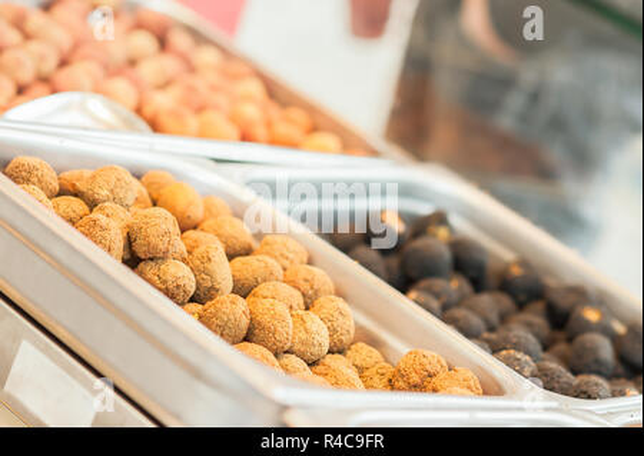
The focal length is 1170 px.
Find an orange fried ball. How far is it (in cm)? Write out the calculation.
Position in the image: (211, 272)
Edges: (208, 245), (212, 299)
Size in the image = √((212 − 208)² + (299 − 245)²) = 54 px
True size ≈ 2.8 cm
Depth = focal length × true size / size in the image = 1170 × 2.8 / 54 = 60.7 cm
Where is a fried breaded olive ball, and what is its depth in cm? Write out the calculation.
Position in the image: (169, 279)
Edges: (139, 263), (193, 292)
Size in the image = √((193 − 139)² + (292 − 263)²) = 61 px
True size ≈ 3.0 cm
Depth = focal length × true size / size in the image = 1170 × 3.0 / 61 = 57.5 cm
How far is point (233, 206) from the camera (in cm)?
71.0
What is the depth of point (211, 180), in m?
0.720
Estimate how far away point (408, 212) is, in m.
0.882
